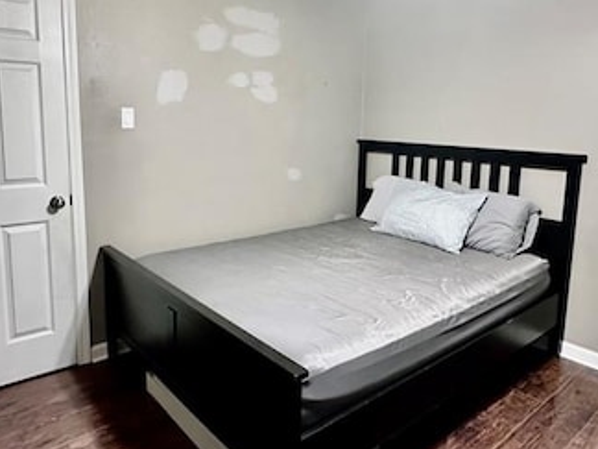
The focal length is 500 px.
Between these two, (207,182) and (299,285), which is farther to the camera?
(207,182)

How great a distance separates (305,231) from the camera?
11.1 feet

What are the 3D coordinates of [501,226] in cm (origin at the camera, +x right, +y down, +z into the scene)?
(114, 0, 286)

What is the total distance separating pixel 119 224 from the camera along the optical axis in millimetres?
2749

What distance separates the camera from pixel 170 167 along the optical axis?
2.87 meters

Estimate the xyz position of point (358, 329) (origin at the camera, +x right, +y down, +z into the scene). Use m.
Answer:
(0.22, 0.38, 1.89)

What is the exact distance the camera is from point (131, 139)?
8.83 ft

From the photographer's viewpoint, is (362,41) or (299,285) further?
(362,41)

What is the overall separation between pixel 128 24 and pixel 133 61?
191 mm

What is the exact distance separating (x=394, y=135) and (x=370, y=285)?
1.66 m

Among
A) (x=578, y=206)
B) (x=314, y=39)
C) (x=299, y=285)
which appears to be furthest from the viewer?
(x=314, y=39)

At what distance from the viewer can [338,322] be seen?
1.94m

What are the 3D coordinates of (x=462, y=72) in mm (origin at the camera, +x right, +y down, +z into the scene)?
(1048, -980, 3165)

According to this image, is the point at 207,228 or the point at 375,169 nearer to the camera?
the point at 207,228

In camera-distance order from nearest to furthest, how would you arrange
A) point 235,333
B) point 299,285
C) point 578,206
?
point 235,333 → point 299,285 → point 578,206

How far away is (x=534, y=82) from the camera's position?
2850mm

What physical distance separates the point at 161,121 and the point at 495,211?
199 cm

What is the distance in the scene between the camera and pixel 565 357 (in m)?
2.99

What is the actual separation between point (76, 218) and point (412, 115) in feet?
7.51

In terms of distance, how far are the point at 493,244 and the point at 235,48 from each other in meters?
1.90

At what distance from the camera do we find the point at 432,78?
3329mm

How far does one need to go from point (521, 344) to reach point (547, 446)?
1.78ft

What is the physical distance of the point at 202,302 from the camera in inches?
82.6
